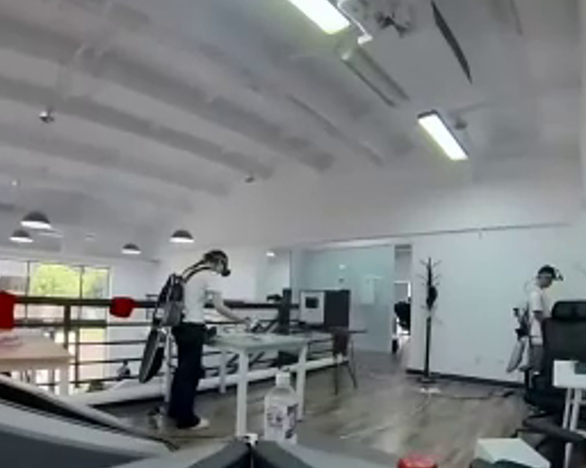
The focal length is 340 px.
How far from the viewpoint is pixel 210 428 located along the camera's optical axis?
2.552m

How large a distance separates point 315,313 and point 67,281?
4.566 meters

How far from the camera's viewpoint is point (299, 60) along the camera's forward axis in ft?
11.319

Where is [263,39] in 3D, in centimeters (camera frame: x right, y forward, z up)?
(-25.0, 311.2, 186.3)

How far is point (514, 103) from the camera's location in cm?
342.7

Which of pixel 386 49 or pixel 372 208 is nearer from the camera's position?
pixel 386 49

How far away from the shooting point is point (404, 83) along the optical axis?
268.6 cm

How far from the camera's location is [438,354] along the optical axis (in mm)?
4735

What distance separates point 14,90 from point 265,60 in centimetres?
321.4

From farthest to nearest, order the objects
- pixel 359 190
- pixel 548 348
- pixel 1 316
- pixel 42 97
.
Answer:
1. pixel 359 190
2. pixel 42 97
3. pixel 548 348
4. pixel 1 316

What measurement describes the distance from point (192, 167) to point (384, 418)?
5078 mm

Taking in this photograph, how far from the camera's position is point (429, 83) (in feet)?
8.703

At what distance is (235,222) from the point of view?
7305mm

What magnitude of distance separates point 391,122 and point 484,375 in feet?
12.169

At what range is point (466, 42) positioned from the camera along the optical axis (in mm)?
2722

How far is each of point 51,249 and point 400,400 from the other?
6210 mm

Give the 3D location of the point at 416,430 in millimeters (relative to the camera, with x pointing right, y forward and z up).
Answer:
(1144, 2736, -1722)

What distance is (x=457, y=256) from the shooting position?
4.867 m

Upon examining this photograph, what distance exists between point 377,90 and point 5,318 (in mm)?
3543

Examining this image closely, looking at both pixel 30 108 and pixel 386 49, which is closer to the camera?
pixel 386 49

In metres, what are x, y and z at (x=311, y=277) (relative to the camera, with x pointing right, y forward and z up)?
(0.332, 6.101, -0.767)

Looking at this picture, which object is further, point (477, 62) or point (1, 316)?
point (477, 62)

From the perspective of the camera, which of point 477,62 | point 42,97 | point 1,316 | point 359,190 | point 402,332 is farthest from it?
point 359,190
